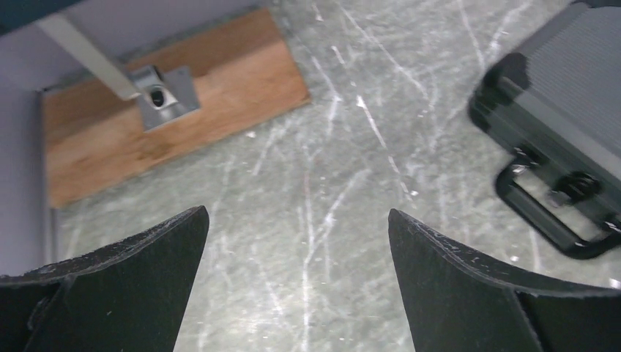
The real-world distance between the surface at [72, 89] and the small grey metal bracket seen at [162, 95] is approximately 8.8 in.
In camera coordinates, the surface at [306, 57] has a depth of 21.2 in.
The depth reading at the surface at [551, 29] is 15.0 in.
